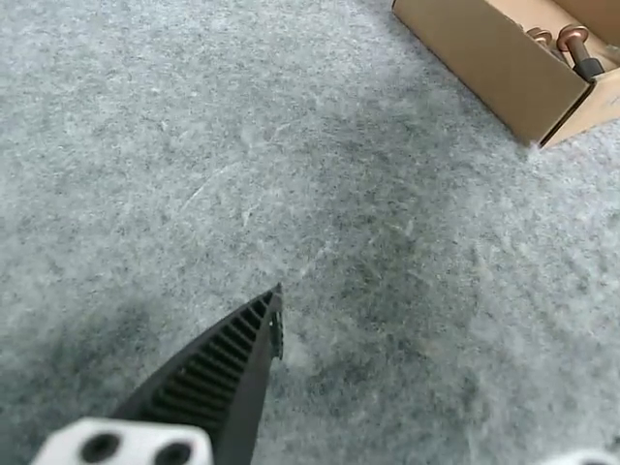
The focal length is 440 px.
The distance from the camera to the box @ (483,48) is 10.6 inches.
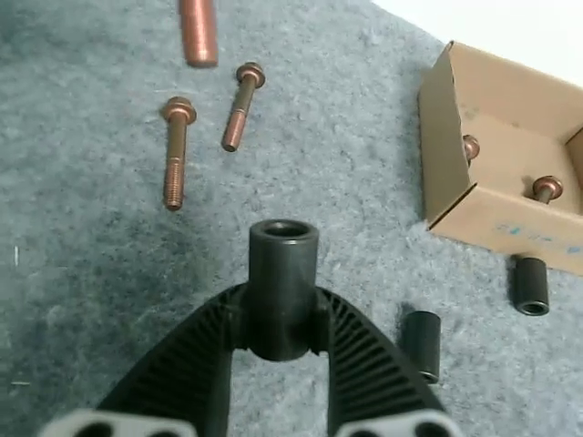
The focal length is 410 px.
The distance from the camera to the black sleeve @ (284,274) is 4.2 inches.
